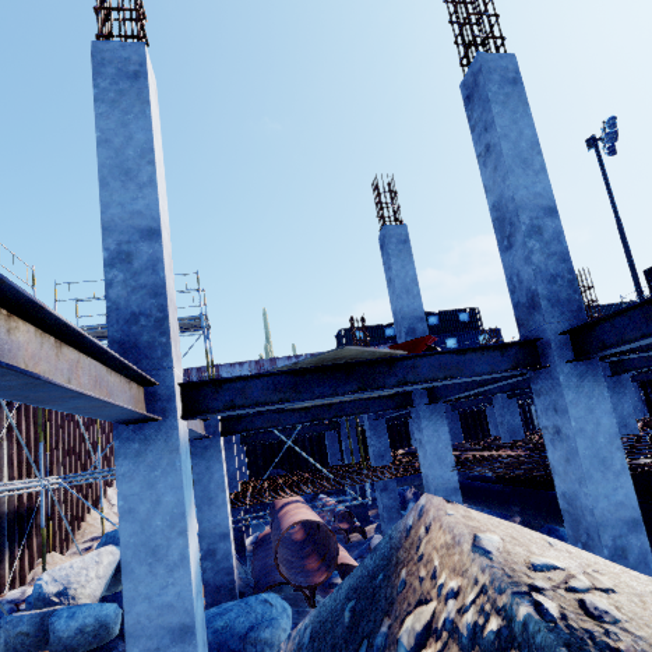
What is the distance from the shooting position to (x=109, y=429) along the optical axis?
69.1 feet

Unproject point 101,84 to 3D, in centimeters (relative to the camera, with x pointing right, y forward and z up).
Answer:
(-257, 546, 275)

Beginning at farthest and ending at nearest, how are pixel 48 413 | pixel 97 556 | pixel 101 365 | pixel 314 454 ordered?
pixel 314 454 → pixel 48 413 → pixel 97 556 → pixel 101 365

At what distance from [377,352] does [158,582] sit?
307cm

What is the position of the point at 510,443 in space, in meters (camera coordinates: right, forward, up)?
(6.39, 14.89, -4.09)

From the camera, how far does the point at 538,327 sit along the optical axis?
18.3 feet

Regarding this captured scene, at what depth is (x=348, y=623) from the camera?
2.22 m

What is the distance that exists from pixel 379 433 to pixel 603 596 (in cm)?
1356

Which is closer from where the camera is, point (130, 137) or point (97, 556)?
point (130, 137)

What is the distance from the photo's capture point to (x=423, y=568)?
194 cm

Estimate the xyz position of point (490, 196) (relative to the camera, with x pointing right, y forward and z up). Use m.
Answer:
(2.38, 6.42, 1.84)

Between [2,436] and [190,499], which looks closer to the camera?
[190,499]

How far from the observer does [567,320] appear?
5490 mm

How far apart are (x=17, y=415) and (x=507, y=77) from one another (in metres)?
14.8

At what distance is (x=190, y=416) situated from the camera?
4687 mm

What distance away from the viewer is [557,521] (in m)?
8.57

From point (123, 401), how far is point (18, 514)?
477 inches

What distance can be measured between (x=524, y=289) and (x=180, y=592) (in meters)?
5.26

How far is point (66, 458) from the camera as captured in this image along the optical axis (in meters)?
16.0

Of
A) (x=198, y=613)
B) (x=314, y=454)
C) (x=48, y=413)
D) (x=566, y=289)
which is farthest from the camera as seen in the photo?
(x=314, y=454)

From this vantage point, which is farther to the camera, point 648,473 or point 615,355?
point 648,473

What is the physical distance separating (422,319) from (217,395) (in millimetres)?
6796

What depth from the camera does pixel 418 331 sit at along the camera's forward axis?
34.6 feet
